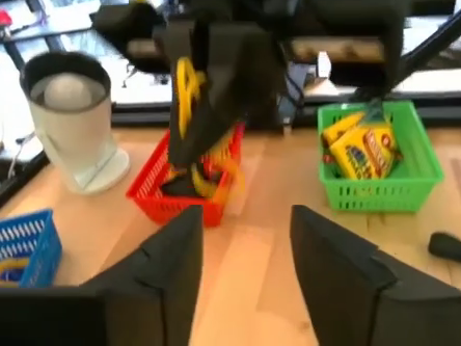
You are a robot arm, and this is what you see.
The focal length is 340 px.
**Which side of the green basket @ (395,194) do I nudge, left or right, so it ends up closer to the middle of the image?**
right

**If the arm reached for the image centre instead of the blue basket @ (19,237), which way would it be off from the blue basket @ (19,237), left or right?**
right

